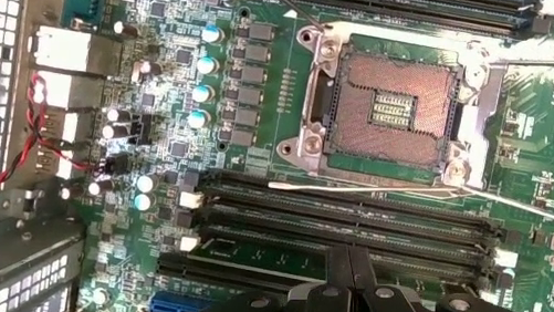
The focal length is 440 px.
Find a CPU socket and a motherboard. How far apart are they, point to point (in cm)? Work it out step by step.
CPU socket: pixel (388, 111), depth ≈ 21.1 cm
Motherboard: pixel (240, 85), depth ≈ 21.5 cm
Gap in the image plane ≈ 7.3 cm
Depth gap = 21.5 - 21.1 = 0.4 cm
Distance = √(gap in the image plane² + depth gap²) = √(7.3² + 0.4²) = 7.3 cm
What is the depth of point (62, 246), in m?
0.207
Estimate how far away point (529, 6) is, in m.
0.198
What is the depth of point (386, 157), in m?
0.211
